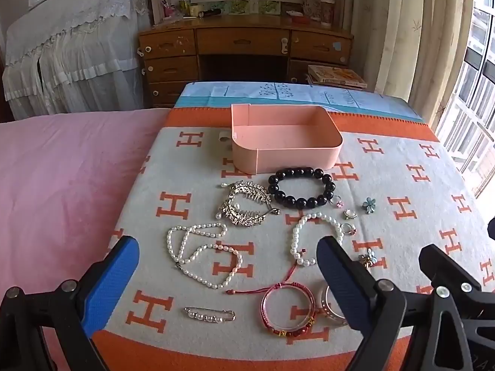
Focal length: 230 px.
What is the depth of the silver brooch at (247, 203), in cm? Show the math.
Actual span ~ 7.2 cm
Endpoints: (225, 200), (278, 209)
Span in the image = sqrt((278 - 225)**2 + (209 - 200)**2) = 54 px
Distance = focal length * actual span / span in the image = 230 * 7.2 / 54 = 30.7 cm
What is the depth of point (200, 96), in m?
0.549
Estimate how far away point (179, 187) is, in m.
0.341
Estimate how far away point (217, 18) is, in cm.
119.8
